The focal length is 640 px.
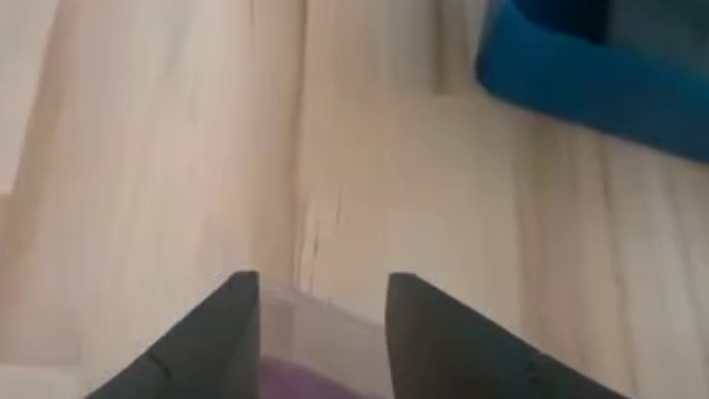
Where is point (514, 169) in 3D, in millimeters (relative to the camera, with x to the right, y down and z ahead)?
(82, -16, 344)

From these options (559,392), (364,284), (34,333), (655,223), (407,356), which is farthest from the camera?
(655,223)

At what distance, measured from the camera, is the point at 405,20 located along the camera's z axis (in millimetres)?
369

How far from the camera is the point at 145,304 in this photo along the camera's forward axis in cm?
27.9

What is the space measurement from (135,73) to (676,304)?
0.30 meters

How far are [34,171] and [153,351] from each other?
26.1 centimetres

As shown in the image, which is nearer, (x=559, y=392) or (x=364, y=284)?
(x=559, y=392)

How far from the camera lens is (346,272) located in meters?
0.30

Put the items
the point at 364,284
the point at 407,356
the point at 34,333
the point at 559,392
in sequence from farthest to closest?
the point at 364,284, the point at 34,333, the point at 407,356, the point at 559,392

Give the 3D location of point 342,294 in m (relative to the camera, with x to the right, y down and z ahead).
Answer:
(-0.007, 0.044, 0.300)

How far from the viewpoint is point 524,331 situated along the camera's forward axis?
0.31m

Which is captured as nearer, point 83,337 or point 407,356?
point 407,356

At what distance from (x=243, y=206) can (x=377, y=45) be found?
12.4cm

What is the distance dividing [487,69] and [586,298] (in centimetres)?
12.6

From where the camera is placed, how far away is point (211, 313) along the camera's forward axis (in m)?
0.08

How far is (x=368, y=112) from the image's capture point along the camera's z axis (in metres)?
0.34

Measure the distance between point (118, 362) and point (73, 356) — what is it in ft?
0.07

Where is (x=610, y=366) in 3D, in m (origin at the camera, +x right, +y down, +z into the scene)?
(0.118, 0.078, 0.313)

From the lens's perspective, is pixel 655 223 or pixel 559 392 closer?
pixel 559 392

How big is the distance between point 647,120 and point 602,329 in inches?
4.25

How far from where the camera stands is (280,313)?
0.952 ft

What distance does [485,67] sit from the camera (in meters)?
0.34

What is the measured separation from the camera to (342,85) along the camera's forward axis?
34.4cm
